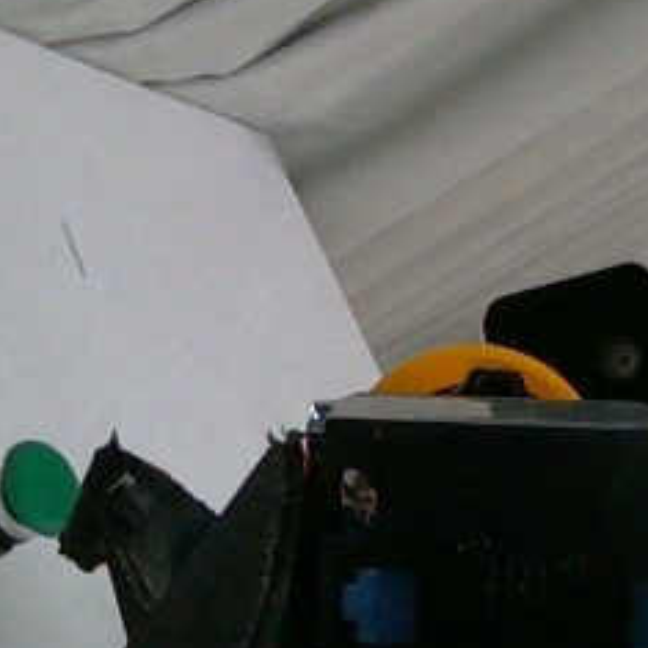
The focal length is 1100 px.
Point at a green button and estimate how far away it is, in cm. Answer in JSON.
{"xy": [39, 489], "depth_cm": 41.0}
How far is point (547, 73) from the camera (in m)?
0.967
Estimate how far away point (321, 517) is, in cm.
8.7
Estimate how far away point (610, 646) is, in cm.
8.4
